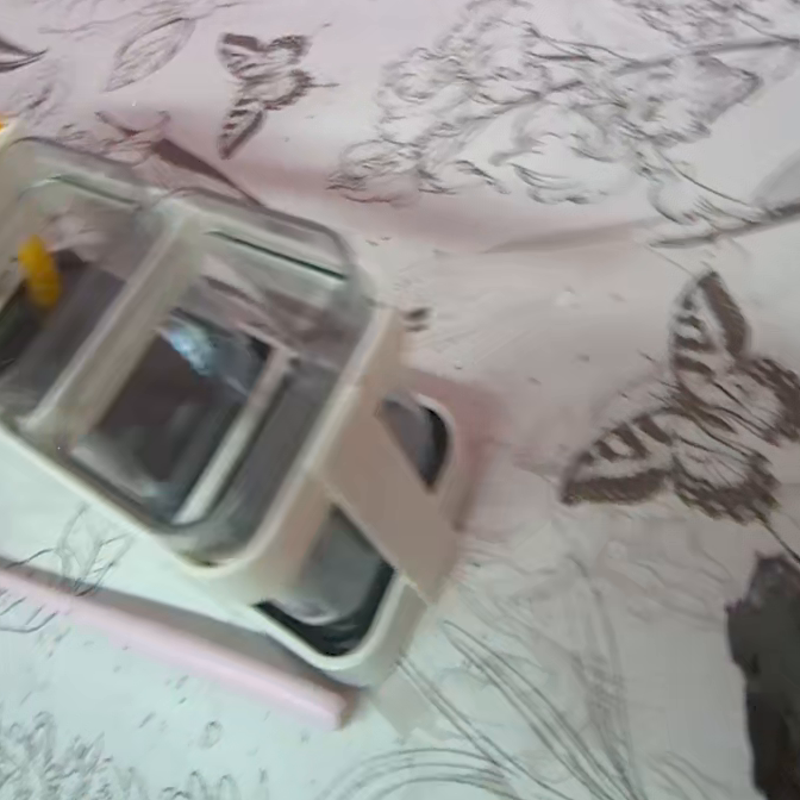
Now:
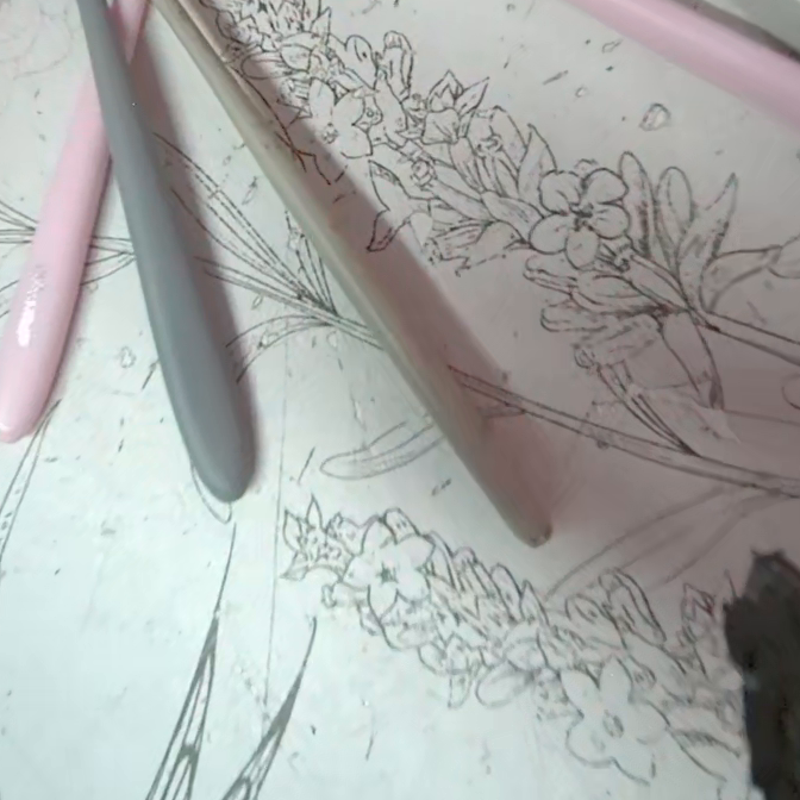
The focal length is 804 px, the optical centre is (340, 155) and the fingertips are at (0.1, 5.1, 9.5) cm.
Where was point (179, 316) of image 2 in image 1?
out of view
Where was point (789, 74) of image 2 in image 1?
[263, 677]
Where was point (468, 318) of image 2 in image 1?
out of view
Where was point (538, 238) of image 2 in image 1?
out of view
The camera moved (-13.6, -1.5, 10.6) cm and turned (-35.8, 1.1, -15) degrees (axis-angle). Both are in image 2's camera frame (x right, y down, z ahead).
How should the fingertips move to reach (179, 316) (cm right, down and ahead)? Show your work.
In image 1: out of view, so can't triangulate
Depth by eye ~ 19.1 cm
Right of the camera ~ -3.8 cm
Down from the camera ~ 3.6 cm
From the fingertips = (right, down, depth) - fingertips = (-3.8, 3.6, 19.1) - (0.1, 5.1, 9.5) = (-3.9, -1.5, 9.6) cm
Is that point where the fingertips would close? no
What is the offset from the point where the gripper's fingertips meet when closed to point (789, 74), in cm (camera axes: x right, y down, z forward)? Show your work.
In image 1: (263, 677)
Lens distortion: small
Without the rotation = (263, 677) rotated by (35.8, -1.1, 15) degrees = (208, 89)
Shift in x = 208 - 789 = -581 px
Pixels from centre = 208 - 340 = -132 px
Depth = (focal length * move right - pixels from centre * move ahead) / shift = (804 * (-13.6) - (-132) * 10.6) / (-581) = (-10934.4 - (-1399.2)) / (-581) = -9535.2 / (-581) = 16.4 cm
Right of the camera ~ 9.2 cm
Down from the camera ~ -1.5 cm
From the fingertips = (right, down, depth) - fingertips = (9.2, -1.5, 16.4) - (0.1, 5.1, 9.5) = (9.1, -6.6, 6.9) cm
Is that point where the fingertips would close? no
